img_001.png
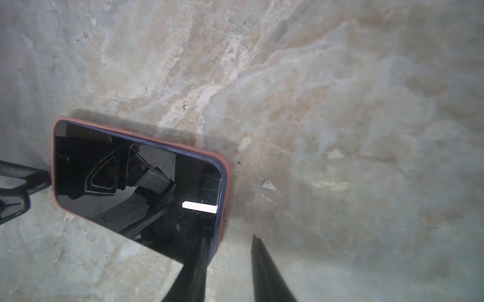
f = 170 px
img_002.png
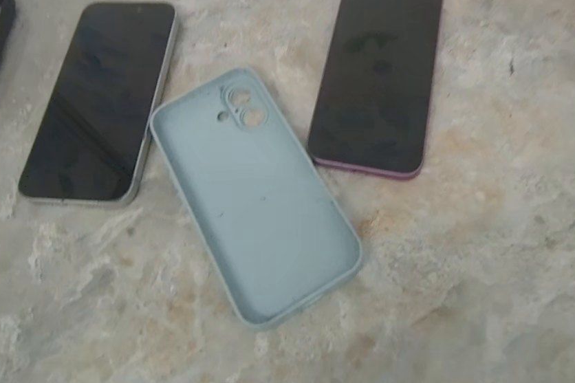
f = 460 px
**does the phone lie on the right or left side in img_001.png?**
left

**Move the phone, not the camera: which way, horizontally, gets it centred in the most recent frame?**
left

